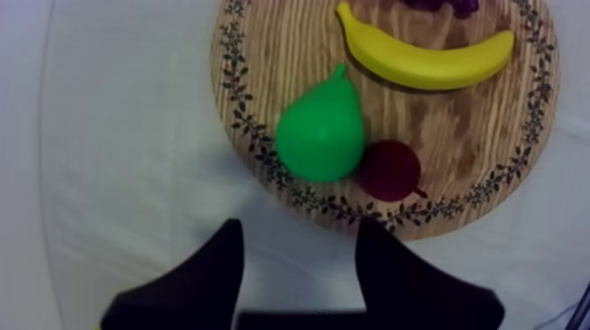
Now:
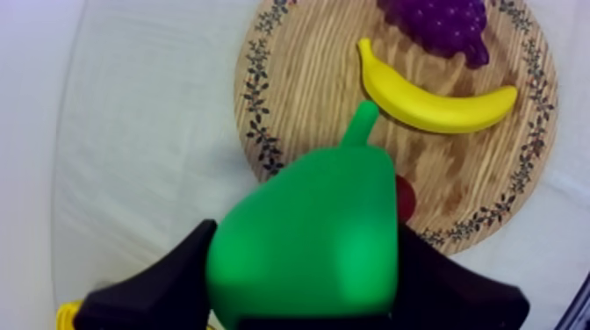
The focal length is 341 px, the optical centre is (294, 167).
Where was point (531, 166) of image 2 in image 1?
[542, 113]
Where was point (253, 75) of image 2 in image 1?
[229, 61]
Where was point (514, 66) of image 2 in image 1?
[504, 9]
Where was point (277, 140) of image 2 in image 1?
[266, 127]
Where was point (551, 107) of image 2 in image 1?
[551, 47]
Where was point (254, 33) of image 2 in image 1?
[224, 18]
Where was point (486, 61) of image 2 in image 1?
[476, 7]
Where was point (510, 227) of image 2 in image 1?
[530, 182]
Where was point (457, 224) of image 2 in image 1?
[475, 186]
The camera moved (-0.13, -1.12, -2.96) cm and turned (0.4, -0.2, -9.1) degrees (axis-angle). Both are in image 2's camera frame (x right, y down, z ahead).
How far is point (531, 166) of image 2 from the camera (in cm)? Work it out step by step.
Same point in image 1: (542, 113)
Lens distortion: too large to triangulate
Depth ≈ 28.6 cm
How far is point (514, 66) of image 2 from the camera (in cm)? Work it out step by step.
Same point in image 1: (504, 9)
Lens distortion: too large to triangulate
Depth ≈ 27.5 cm
